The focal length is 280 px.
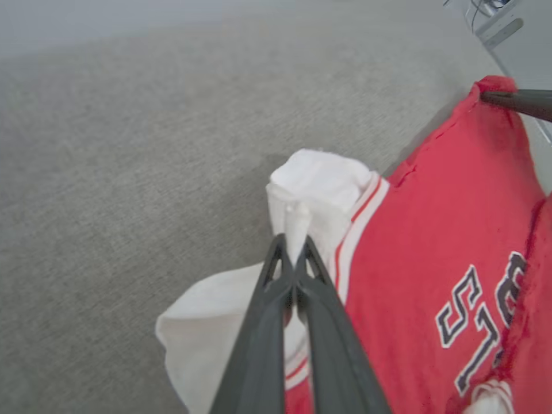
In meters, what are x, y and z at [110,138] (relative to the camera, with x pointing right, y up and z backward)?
(-0.089, 0.037, -0.155)

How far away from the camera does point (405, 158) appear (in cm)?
23.9

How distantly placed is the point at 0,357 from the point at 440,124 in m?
0.356

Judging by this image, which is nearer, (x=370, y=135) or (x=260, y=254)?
(x=260, y=254)

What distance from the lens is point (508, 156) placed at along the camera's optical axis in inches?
12.03

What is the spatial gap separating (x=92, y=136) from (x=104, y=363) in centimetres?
11.1

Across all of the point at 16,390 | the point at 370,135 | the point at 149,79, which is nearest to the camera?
the point at 16,390

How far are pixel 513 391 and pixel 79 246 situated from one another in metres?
0.294

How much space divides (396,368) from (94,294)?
17.4cm

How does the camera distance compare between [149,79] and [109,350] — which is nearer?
[109,350]

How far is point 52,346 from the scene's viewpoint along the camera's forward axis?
12.6 centimetres

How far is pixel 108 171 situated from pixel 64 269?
2.03 inches

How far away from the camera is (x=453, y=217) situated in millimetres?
235

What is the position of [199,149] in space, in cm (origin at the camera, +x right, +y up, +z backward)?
(-4.6, 3.5, -17.4)

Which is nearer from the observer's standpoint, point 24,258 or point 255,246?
point 24,258

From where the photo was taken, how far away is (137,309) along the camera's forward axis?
0.465ft

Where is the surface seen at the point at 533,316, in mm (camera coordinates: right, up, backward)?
(223, -96, -227)

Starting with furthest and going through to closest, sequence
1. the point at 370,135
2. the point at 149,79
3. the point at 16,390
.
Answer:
the point at 370,135 > the point at 149,79 > the point at 16,390

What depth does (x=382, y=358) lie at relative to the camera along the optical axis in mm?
170

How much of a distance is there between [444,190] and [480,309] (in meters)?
0.102

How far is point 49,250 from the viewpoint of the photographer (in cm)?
13.3

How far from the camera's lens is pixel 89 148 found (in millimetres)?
150

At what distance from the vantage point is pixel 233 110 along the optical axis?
190 mm
